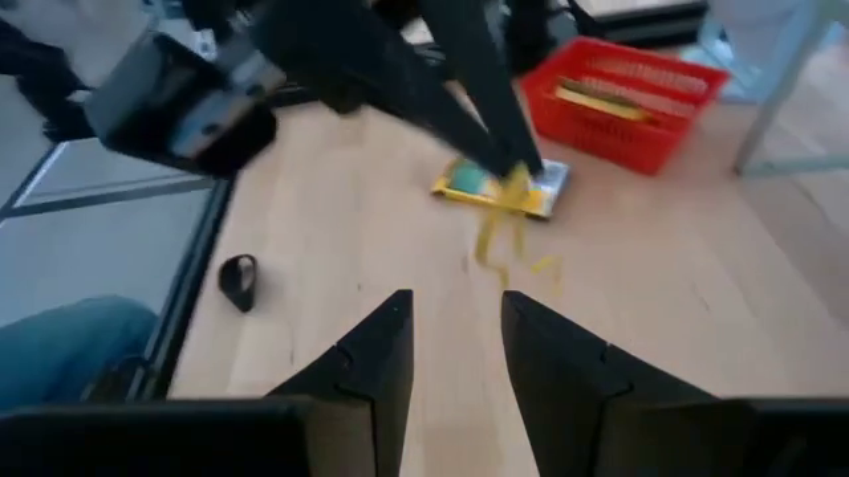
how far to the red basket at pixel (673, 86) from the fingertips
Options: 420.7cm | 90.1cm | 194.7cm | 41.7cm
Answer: 41.7cm
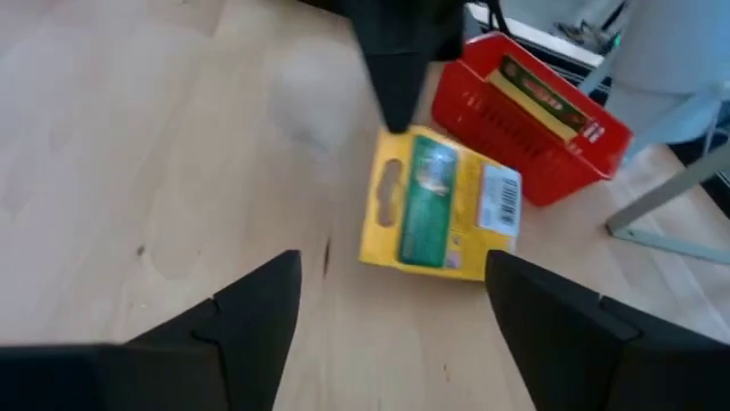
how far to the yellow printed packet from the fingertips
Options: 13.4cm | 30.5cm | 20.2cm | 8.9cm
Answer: 8.9cm
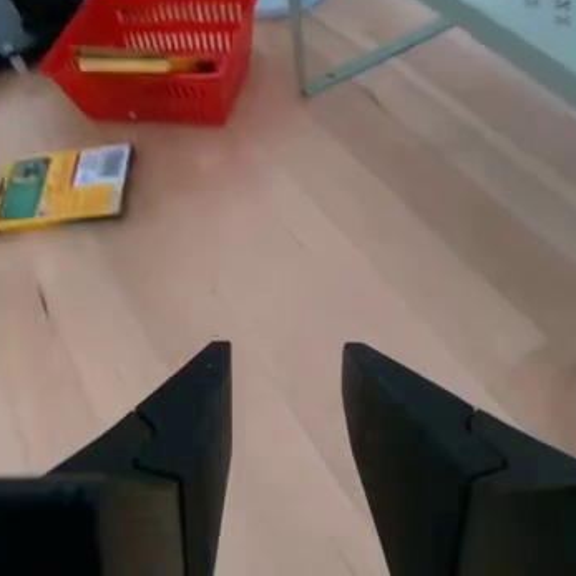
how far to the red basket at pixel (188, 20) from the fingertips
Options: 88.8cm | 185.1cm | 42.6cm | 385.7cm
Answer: 42.6cm
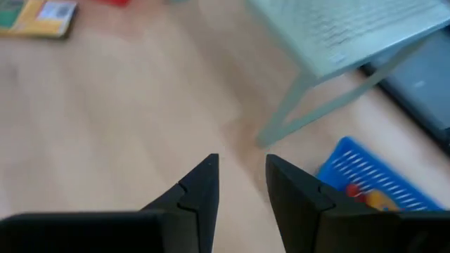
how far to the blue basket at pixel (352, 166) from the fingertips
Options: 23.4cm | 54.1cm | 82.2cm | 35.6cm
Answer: 23.4cm
